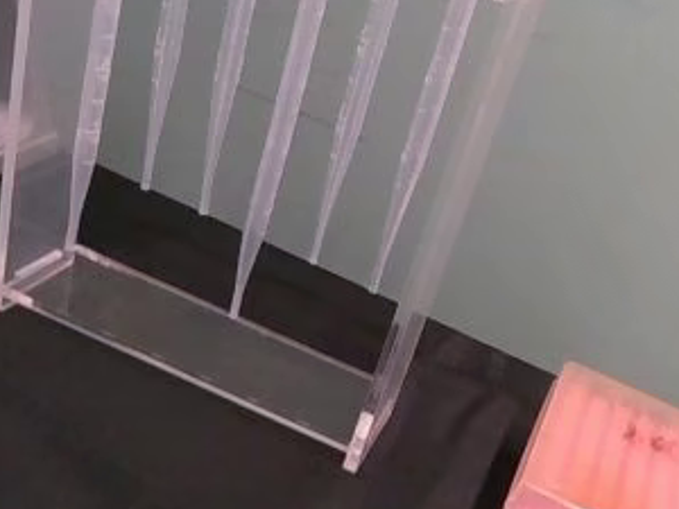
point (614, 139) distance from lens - 63.7 centimeters
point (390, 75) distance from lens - 72.0 centimeters
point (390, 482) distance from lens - 32.0 centimeters
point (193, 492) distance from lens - 29.7 centimeters
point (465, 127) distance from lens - 30.1 centimeters
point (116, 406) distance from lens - 32.1 centimeters
